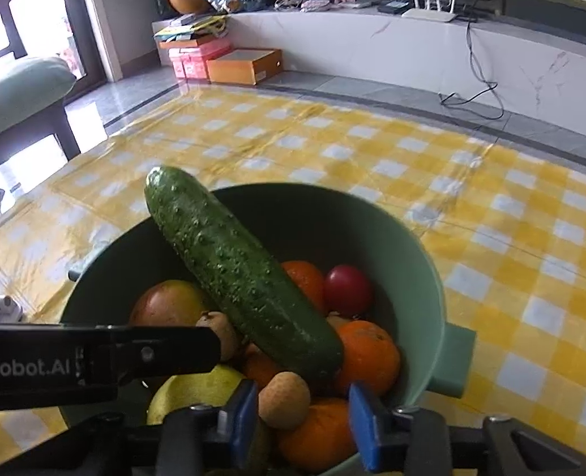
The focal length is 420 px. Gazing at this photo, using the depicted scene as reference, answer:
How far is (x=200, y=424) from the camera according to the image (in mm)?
90

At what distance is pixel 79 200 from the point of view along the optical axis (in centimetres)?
45.9

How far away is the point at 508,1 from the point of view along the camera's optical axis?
1401mm

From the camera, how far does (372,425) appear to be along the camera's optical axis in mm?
94

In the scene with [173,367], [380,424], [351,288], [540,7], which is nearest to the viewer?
[380,424]

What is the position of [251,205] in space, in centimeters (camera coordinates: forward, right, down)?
(27.7, -2.7, -2.1)

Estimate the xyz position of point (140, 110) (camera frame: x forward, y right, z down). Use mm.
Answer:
(1913, -737, -632)

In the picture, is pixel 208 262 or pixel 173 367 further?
pixel 208 262

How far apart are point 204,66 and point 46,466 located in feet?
7.10

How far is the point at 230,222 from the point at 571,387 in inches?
9.17

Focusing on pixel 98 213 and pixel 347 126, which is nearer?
pixel 98 213

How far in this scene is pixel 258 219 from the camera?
281mm

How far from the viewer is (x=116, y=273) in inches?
9.61

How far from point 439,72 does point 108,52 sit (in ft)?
6.41

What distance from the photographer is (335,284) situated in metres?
0.25

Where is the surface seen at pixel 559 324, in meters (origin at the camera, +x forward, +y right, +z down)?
(0.253, 0.188, 0.056)

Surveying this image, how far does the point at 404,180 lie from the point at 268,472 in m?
0.30

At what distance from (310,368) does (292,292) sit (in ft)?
0.12

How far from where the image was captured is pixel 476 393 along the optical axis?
225 mm

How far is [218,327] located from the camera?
210mm

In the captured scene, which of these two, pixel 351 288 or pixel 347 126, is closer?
pixel 351 288

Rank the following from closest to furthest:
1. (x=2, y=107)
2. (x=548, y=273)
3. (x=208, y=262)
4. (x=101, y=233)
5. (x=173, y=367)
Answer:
(x=173, y=367) → (x=208, y=262) → (x=548, y=273) → (x=101, y=233) → (x=2, y=107)

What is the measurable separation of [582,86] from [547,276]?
4.459 ft
